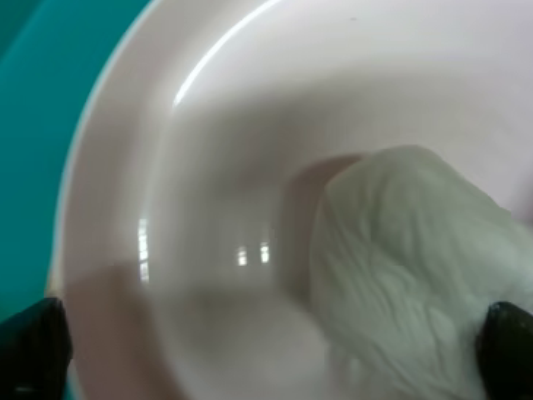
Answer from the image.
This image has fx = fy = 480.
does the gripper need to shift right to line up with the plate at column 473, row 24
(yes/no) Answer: yes
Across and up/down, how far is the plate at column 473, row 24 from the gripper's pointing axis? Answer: 2.2 inches right, 1.9 inches up
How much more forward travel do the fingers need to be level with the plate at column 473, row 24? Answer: 2.5 inches
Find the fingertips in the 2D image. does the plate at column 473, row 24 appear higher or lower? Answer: higher
